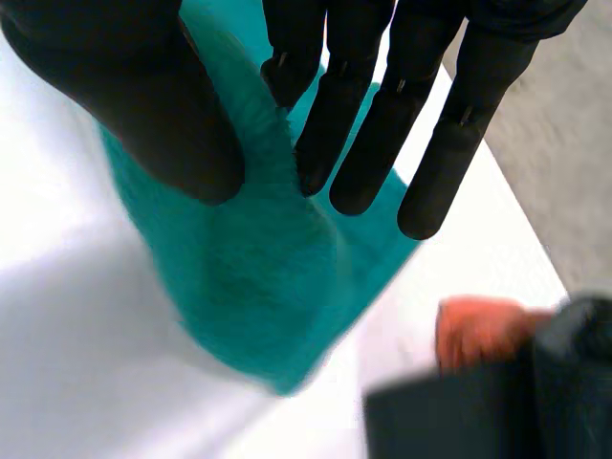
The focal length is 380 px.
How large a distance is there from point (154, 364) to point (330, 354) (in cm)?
13.7

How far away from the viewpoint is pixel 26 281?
22.7cm

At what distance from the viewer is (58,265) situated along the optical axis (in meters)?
0.236

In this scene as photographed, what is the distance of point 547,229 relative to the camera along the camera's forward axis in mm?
528

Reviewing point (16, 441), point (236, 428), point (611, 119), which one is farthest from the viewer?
point (611, 119)

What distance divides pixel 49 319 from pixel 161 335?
0.219 feet

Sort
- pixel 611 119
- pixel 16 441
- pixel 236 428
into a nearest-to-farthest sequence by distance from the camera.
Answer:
1. pixel 16 441
2. pixel 236 428
3. pixel 611 119

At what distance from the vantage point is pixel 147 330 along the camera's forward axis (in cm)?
25.2

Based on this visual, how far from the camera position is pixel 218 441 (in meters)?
0.258

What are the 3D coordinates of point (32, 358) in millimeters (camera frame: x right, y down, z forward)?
(-160, 78, 220)

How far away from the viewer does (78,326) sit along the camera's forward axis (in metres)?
0.234

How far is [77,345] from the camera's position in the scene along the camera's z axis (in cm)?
23.2

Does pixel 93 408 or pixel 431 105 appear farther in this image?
pixel 431 105

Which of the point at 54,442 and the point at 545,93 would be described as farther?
the point at 545,93

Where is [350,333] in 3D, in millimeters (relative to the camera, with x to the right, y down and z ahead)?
(41, 92, 325)

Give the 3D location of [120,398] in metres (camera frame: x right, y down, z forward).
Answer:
(-0.115, 0.109, 0.237)

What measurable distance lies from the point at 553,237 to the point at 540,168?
0.099m

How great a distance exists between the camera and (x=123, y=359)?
24.2 cm

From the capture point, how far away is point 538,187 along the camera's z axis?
524mm

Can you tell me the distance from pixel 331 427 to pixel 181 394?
12.3cm

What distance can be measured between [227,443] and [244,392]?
0.034 metres

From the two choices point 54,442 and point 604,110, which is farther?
point 604,110

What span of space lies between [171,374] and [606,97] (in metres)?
0.560
